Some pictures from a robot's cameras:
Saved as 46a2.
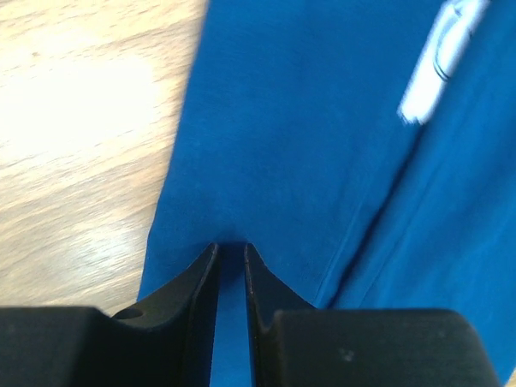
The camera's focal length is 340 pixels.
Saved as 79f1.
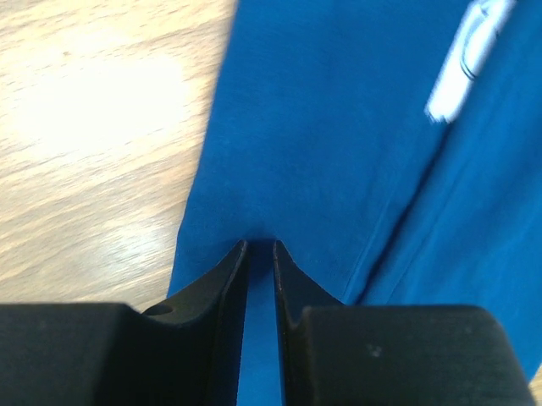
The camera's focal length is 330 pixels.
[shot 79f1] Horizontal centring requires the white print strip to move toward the left.
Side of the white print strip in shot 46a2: right.
